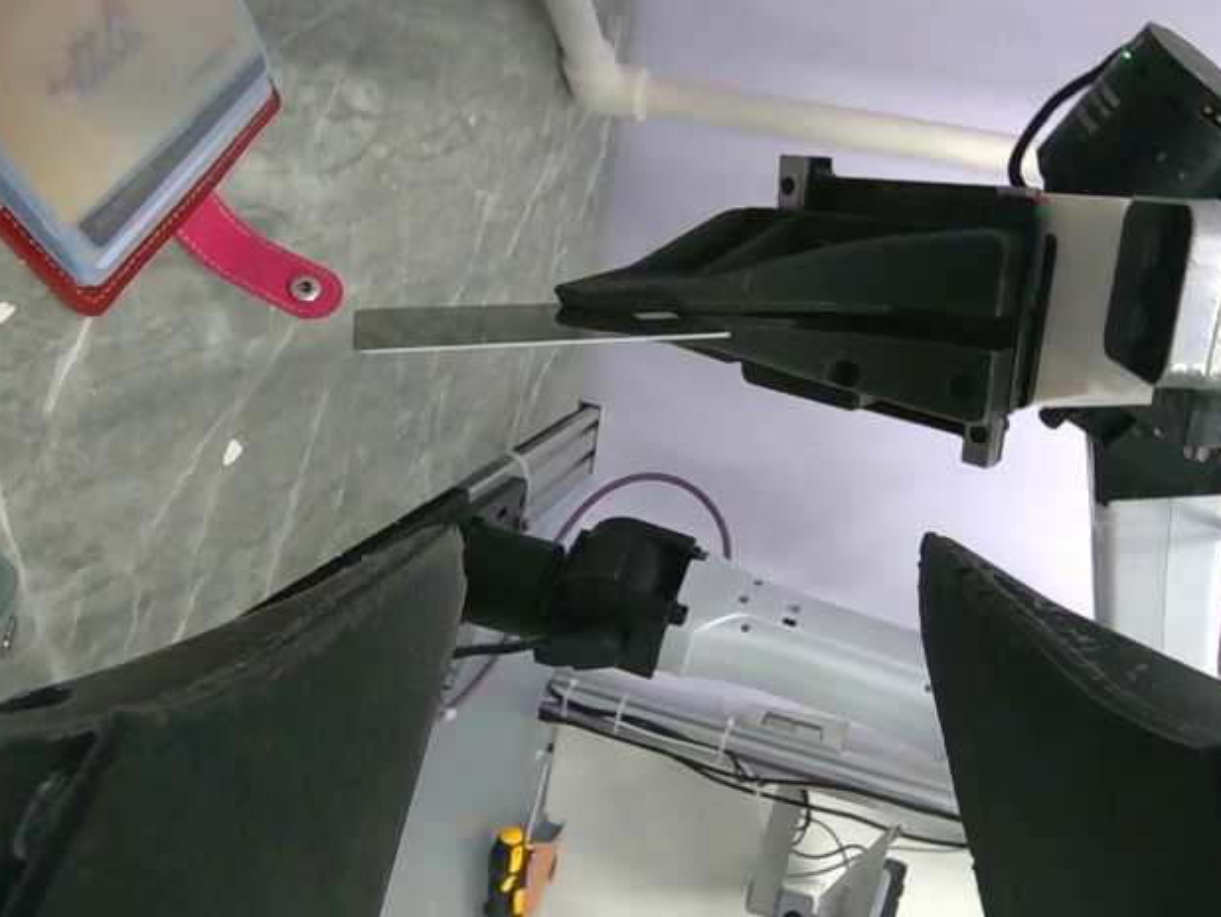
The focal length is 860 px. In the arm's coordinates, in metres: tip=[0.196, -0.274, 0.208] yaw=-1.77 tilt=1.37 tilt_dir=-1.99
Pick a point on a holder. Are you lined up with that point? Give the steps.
Holder: pixel (66, 117)
Where the gripper would land if lowered straight down: left of the image
Gap right in the image ≈ 0.079 m
Gap up in the image ≈ -0.008 m
Image right, in the arm's axes = (cos(yaw), sin(yaw)) = (cos(-1.77), sin(-1.77)) = (-0.198, -0.980)
Image up, in the arm's axes = (-sin(yaw), cos(yaw)) = (0.980, -0.198)
Move = gap right × image right + gap up × image up = 0.079 × (-0.198, -0.980) + (-0.008) × (0.980, -0.198) = (-0.023, -0.076) m
New position = tip + move = (0.196, -0.274) + (-0.023, -0.076) = (0.173, -0.350) m
Distance to move = √((-0.023)² + (-0.076)²) = 0.079 m
Lined up (within 0.02 m)? 0.079 ≥ 0.02, so no
